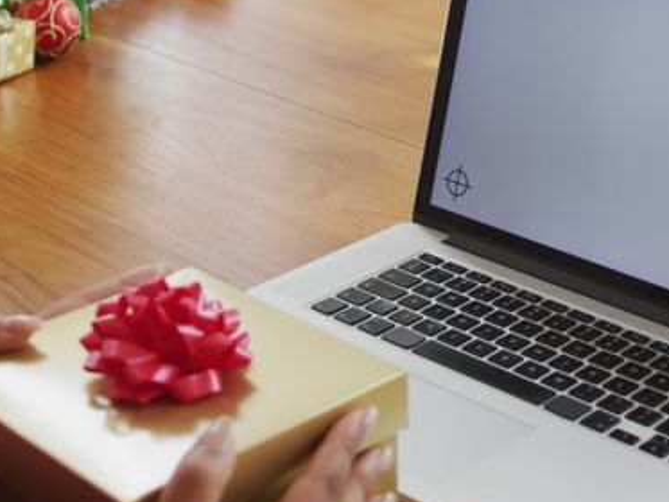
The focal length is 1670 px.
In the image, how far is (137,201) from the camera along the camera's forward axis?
1.14 m

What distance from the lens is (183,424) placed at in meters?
0.72

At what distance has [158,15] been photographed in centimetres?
148

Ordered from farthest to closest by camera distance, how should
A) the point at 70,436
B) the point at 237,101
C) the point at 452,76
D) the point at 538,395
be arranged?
the point at 237,101
the point at 452,76
the point at 538,395
the point at 70,436

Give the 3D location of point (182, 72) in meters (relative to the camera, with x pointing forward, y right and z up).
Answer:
(1.35, -0.12, 0.14)

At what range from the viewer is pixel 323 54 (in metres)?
1.39

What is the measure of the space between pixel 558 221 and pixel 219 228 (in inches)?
9.3

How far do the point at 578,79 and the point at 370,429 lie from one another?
33 centimetres

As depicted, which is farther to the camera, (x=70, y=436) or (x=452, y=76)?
(x=452, y=76)

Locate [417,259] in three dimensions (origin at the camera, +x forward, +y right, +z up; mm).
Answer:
(1024, 51, -5)

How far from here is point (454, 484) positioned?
81 cm

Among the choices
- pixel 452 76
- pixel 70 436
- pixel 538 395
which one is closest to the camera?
pixel 70 436

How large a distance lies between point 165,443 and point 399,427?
0.38ft

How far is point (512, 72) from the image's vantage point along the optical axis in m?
1.01

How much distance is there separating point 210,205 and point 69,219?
0.31 ft

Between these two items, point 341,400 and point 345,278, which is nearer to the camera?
point 341,400

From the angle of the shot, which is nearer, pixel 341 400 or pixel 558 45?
pixel 341 400

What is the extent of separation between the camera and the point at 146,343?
76 cm

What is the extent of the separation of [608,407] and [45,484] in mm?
303

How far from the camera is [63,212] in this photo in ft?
3.69

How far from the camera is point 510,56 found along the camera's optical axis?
3.33 feet

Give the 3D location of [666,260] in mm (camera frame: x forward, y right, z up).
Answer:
(935, 187, -6)

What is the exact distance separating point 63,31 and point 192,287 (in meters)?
0.65
